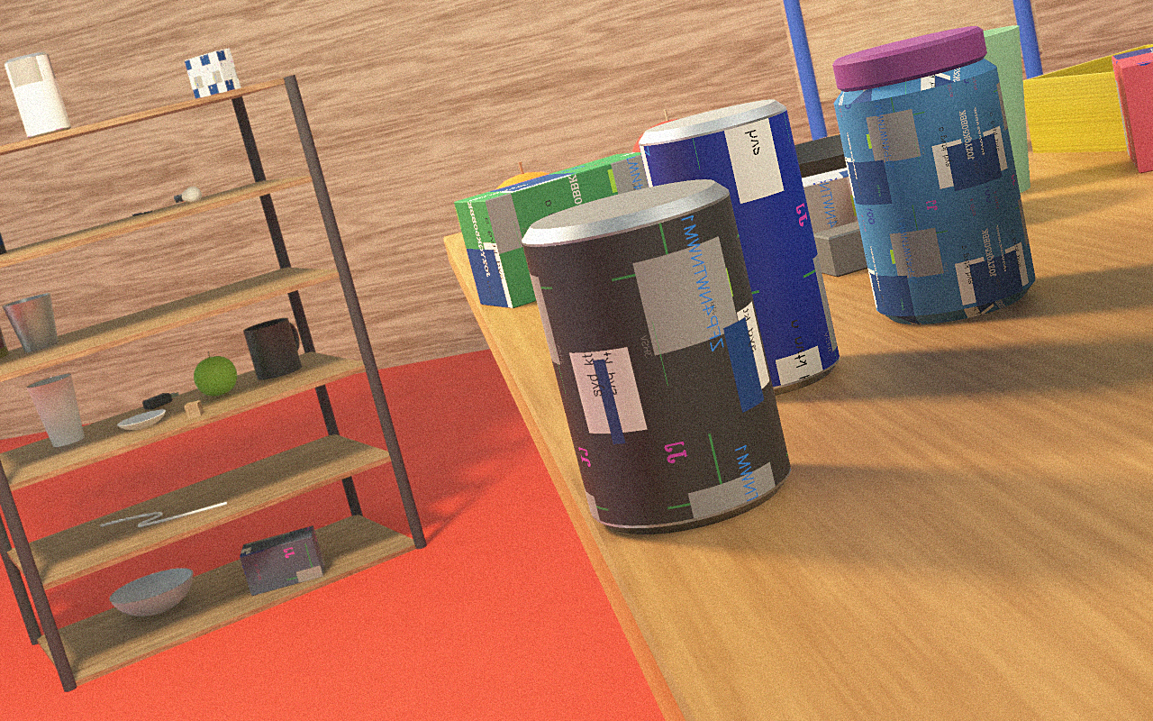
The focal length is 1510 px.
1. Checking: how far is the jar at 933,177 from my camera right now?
It's 27.1 inches away.
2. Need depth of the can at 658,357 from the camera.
Roughly 19.7 inches.
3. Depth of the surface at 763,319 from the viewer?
It's about 25.5 inches away.
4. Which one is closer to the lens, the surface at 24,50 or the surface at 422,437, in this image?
The surface at 422,437 is in front.
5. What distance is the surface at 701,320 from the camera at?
I'd say 19.7 inches.
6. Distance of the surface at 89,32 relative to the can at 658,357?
Roughly 163.0 inches in a straight line.
